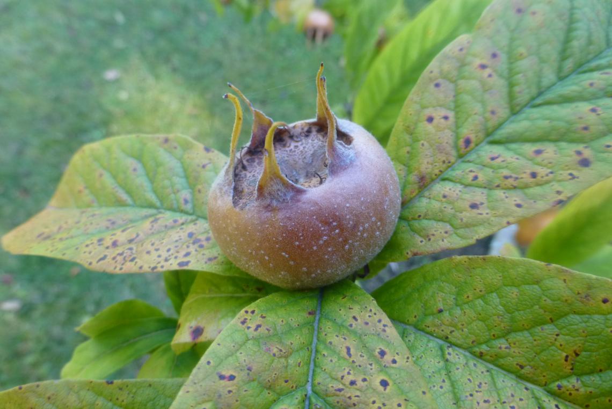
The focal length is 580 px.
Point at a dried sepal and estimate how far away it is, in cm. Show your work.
Location: (234, 129)
Edges: (232, 173), (235, 96)
Size in the image = √((235 - 232)² + (173 - 96)²) = 77 px
True size ≈ 1.6 cm
Distance = focal length × true size / size in the image = 580 × 1.6 / 77 = 12.1 cm
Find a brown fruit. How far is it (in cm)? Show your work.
Location: (304, 198)
Edges: (212, 229), (393, 169)
Size in the image = √((393 - 212)² + (229 - 169)²) = 191 px
True size ≈ 4.1 cm
Distance = focal length × true size / size in the image = 580 × 4.1 / 191 = 12.5 cm
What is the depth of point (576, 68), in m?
0.137
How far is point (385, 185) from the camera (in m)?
0.125
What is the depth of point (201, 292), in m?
0.160
